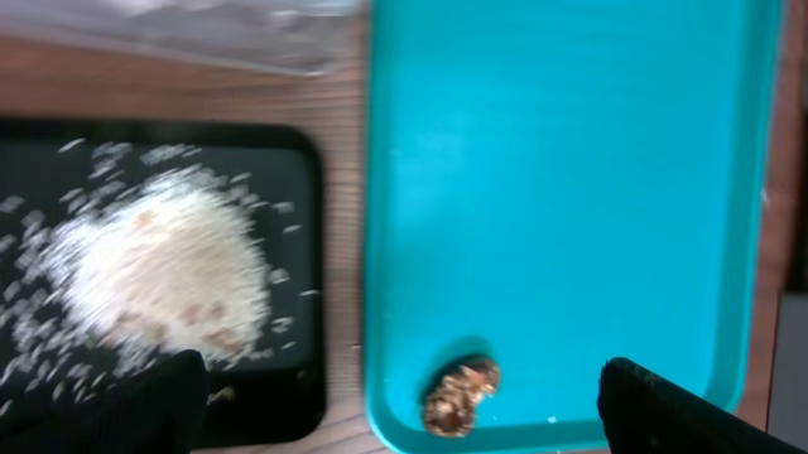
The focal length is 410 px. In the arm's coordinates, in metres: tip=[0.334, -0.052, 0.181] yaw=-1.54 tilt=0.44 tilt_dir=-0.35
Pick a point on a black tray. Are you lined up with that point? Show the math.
Black tray: pixel (273, 414)
Where the gripper would land: (355, 263)
Error right in the picture ≈ -0.054 m
Error up in the picture ≈ -0.102 m
Picture right, in the arm's axes = (cos(yaw), sin(yaw)) = (cos(-1.54), sin(-1.54)) = (0.031, -1.000)
Picture up, in the arm's axes = (-sin(yaw), cos(yaw)) = (1.000, 0.031)
Move = error right × picture right + error up × picture up = -0.054 × (0.031, -1.000) + (-0.102) × (1.000, 0.031) = (-0.104, 0.051) m
New position = tip + move = (0.334, -0.052) + (-0.104, 0.051) = (0.230, -0.001) m
Length of the move = √((-0.104)² + 0.051²) = 0.116 m
Lined up (within 0.02 m)? 0.116 ≥ 0.02, so no
